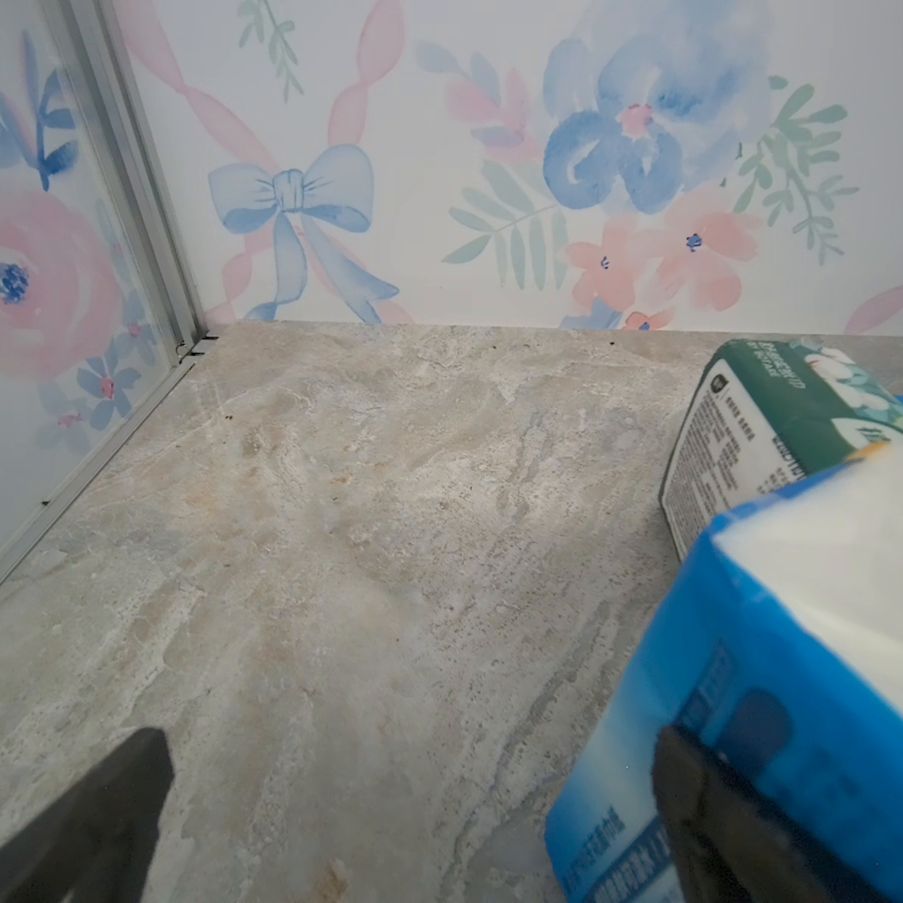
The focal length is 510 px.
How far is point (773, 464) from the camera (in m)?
0.164
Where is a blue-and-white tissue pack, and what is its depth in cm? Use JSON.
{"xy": [892, 641], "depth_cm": 6.5}
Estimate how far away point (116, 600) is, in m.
0.242
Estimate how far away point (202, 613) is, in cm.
23.4
